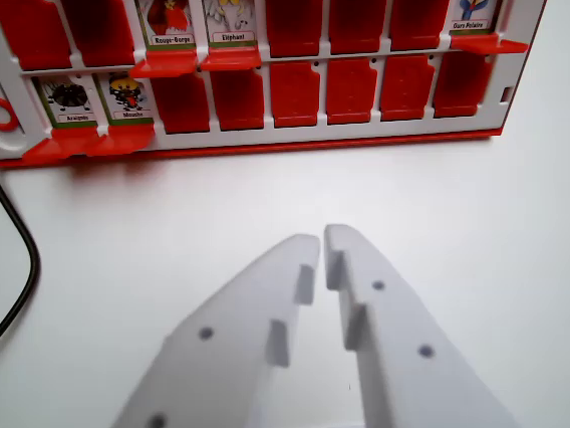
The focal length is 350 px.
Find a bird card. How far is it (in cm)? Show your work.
Location: (164, 8)
Edge pixels: (141, 20), (189, 13)
Apparent size = √((189 - 141)² + (20 - 13)²) = 49 px
Physical size ≈ 2.4 cm
Distance from the camera = focal length × physical size / apparent size = 350 × 2.4 / 49 = 17.1 cm
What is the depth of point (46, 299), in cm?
19.7
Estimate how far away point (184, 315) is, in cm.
19.7
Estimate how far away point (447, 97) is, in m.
0.20
